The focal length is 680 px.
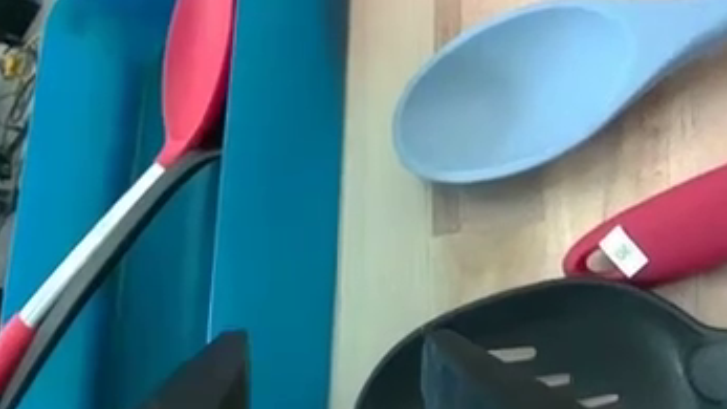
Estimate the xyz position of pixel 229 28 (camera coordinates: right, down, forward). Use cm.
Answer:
(-6.2, -8.0, 30.8)

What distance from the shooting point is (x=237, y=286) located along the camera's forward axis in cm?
24.1

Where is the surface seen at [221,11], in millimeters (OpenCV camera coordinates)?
(-67, -89, 314)

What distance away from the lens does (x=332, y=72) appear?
301mm

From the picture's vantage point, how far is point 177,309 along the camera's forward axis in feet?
1.153

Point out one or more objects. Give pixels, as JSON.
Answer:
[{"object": "black slotted spoon", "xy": [589, 395]}]

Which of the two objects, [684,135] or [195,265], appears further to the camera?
[195,265]

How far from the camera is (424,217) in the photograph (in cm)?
26.3

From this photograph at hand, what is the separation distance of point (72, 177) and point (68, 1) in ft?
0.327

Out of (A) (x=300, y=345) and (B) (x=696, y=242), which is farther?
(A) (x=300, y=345)

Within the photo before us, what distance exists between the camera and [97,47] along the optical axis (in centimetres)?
39.4

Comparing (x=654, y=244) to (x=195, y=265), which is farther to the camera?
(x=195, y=265)

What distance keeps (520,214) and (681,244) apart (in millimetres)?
57

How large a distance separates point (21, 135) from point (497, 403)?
2.984m

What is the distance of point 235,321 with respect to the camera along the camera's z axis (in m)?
0.237

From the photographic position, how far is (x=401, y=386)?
22.3cm

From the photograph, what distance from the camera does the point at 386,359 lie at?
0.226m

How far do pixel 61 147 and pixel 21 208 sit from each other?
4.3cm
